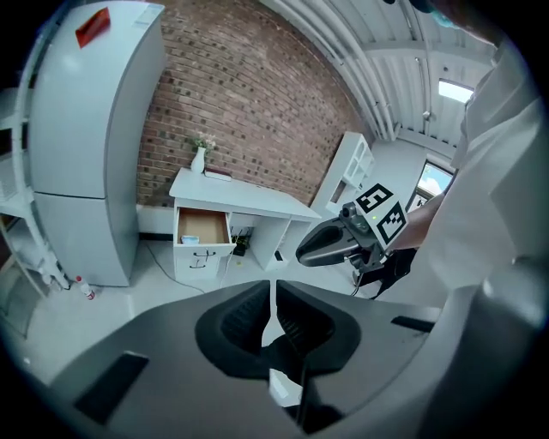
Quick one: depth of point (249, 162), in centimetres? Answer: Close to 131 cm.
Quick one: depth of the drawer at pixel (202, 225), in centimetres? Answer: Close to 80 cm.
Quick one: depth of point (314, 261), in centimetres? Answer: Close to 21 cm.
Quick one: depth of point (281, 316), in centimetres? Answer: Close to 9 cm.
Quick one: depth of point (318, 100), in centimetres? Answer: Close to 127 cm.
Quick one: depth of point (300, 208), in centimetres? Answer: Close to 135 cm.
